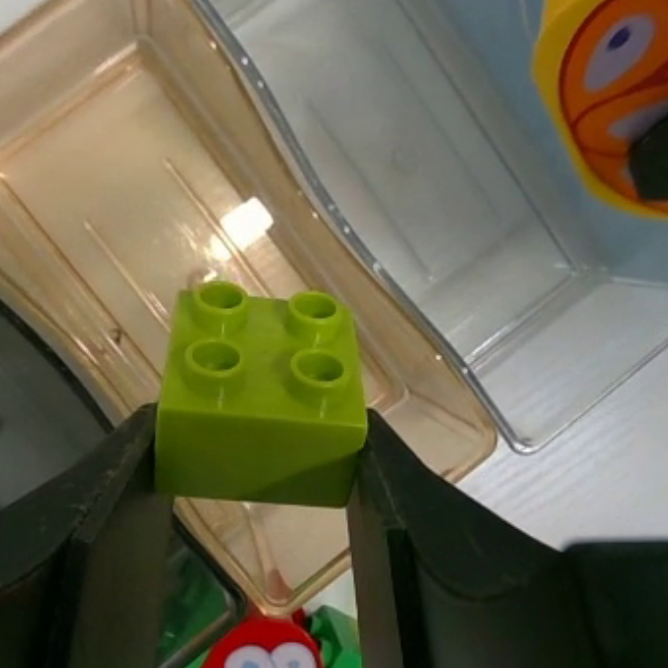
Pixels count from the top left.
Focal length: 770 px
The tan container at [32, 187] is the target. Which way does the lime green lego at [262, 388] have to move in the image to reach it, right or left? Left
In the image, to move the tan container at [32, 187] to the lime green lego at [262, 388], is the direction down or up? Down
